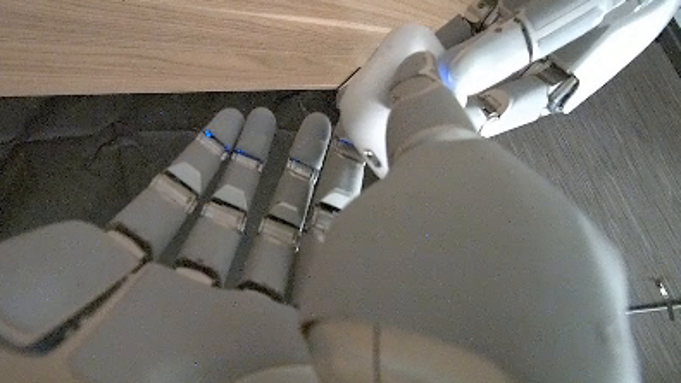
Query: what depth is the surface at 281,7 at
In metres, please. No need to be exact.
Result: 0.51m
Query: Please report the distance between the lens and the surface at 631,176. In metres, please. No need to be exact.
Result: 1.57m
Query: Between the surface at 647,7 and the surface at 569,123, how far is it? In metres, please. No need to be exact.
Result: 1.66m
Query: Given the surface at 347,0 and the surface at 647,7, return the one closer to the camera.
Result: the surface at 647,7
